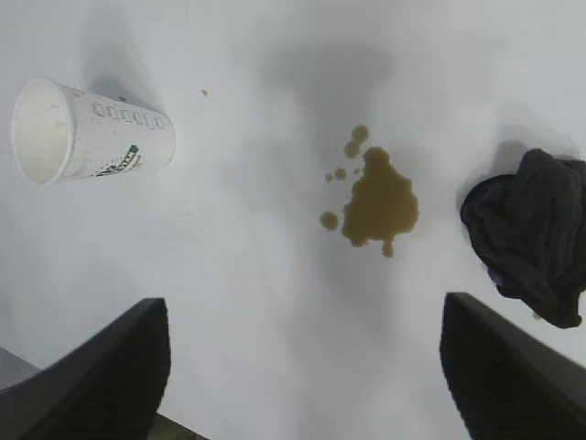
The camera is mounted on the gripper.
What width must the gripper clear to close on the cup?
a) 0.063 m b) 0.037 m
a
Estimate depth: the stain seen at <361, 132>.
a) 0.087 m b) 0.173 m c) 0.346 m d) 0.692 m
c
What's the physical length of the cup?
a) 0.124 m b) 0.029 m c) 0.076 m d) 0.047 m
a
